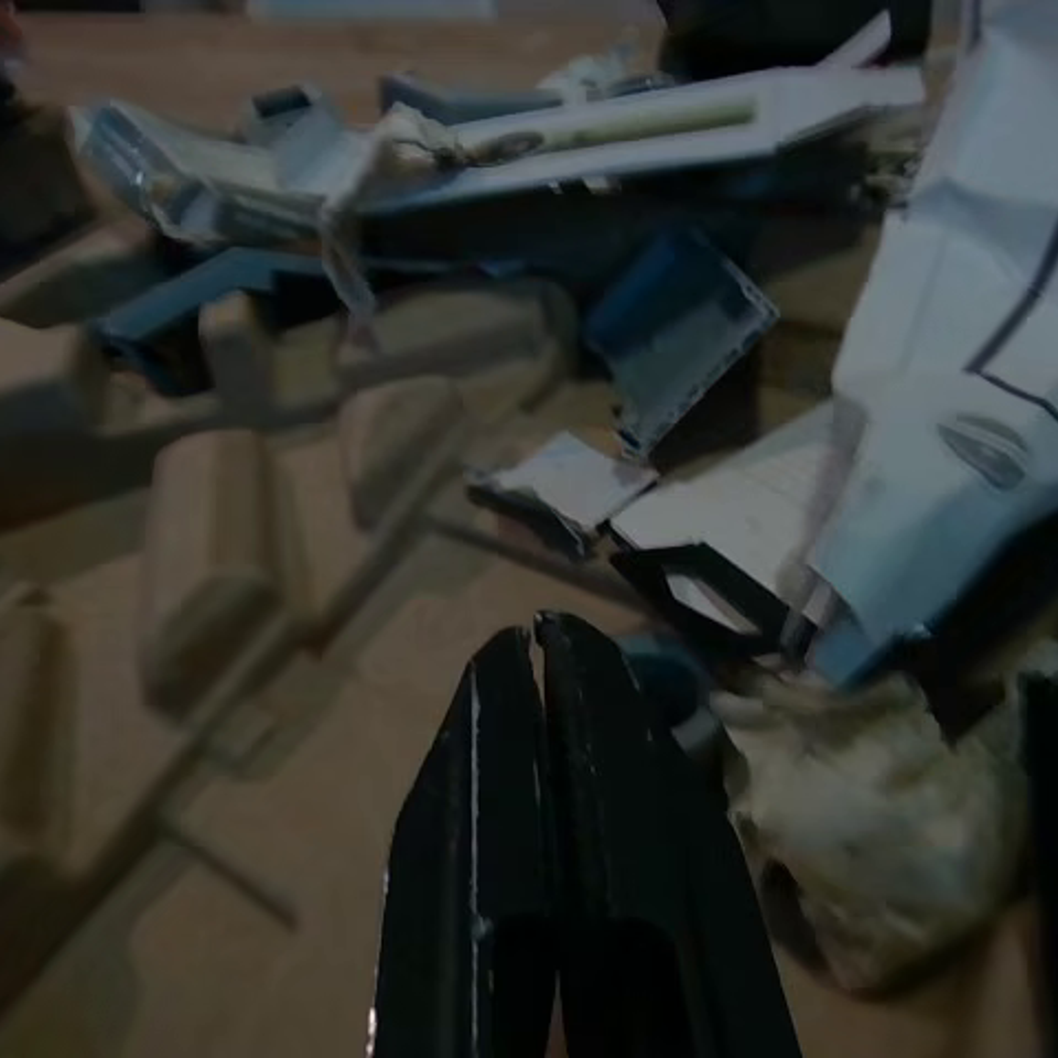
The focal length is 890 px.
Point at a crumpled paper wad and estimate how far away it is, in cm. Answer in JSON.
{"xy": [838, 816], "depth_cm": 12.4}
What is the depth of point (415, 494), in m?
0.231
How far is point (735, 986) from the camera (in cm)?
6.0
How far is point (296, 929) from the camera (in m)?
0.160
